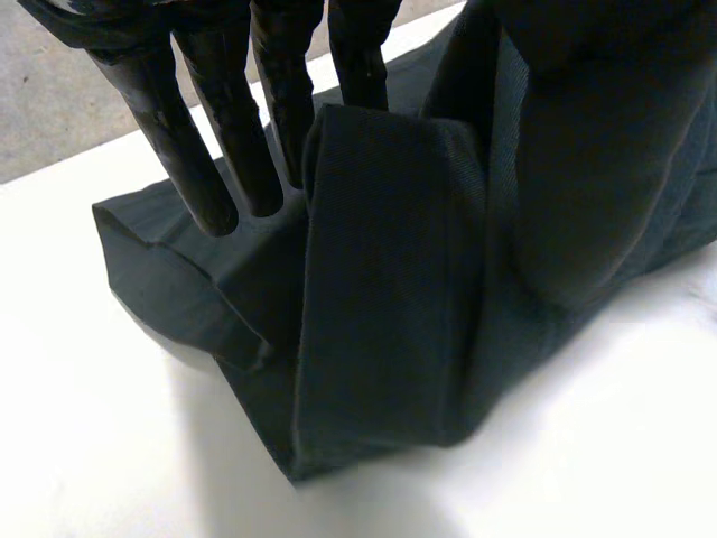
**What depth does the camera see point (233, 503) at? I need it in meters. Digits only.**
0.206

**What depth does the camera see point (435, 28) at? I need it in meters. Digits only.**
0.707

**What depth does the camera see point (1, 307) at? I need it in meters. Digits only.**
0.305

**What depth does the camera see point (640, 318) at? I need it in meters. Digits only.**
0.257

**What depth does the camera see point (646, 378) at? I need it in meters. Digits only.**
0.231

